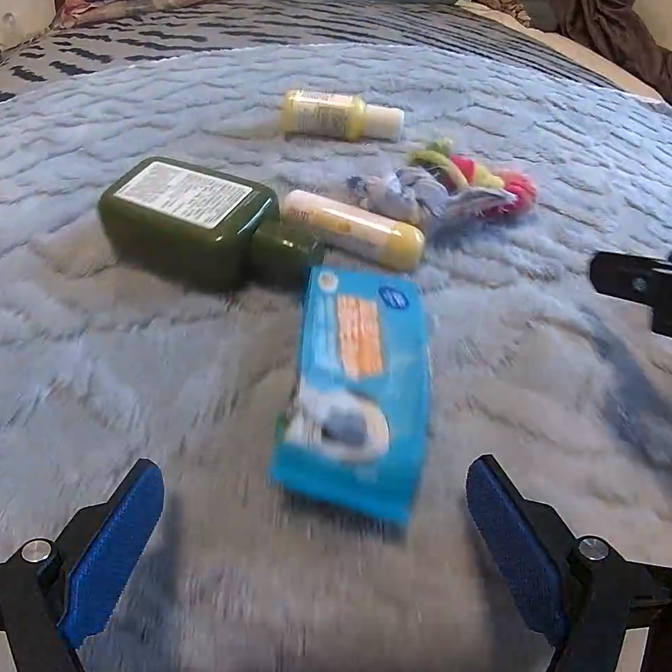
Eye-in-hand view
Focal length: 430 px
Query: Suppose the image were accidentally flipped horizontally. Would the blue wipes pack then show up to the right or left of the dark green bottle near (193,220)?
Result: left
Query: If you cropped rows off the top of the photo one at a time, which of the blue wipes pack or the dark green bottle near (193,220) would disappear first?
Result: the dark green bottle
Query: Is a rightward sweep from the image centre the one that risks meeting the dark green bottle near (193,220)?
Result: no
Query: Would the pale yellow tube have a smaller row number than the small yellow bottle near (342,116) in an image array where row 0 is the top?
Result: no
